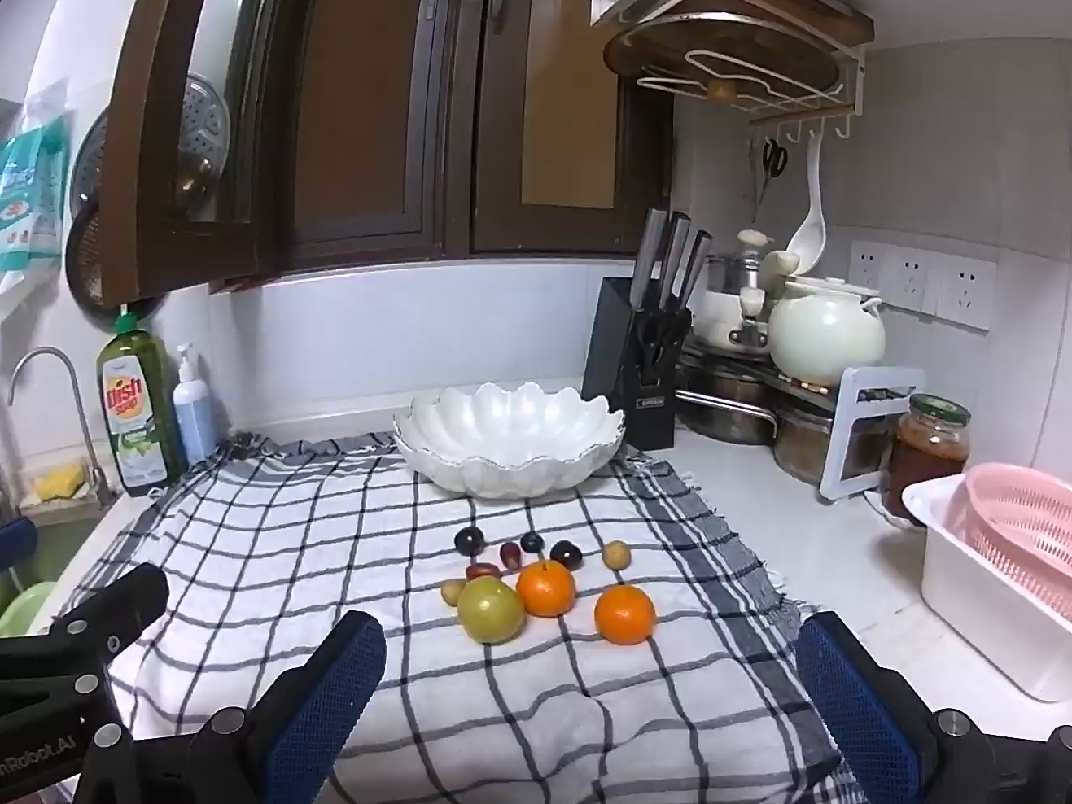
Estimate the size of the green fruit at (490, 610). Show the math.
Actual size ≈ 4.9 cm
Opposite edges: (472, 579), (508, 639)
Size in the image = sqrt((508 - 472)^2 + (639 - 579)^2) = 70 px
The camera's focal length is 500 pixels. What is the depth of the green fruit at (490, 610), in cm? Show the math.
Distance = focal length * actual size / size in the image = 500 * 4.9 / 70 = 35.0 cm
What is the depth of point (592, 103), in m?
0.71
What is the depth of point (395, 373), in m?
0.71
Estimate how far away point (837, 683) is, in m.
0.09
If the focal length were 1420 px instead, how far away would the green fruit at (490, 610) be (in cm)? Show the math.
Distance = focal length * actual size / size in the image = 1420 * 4.9 / 70 = 99.4 cm
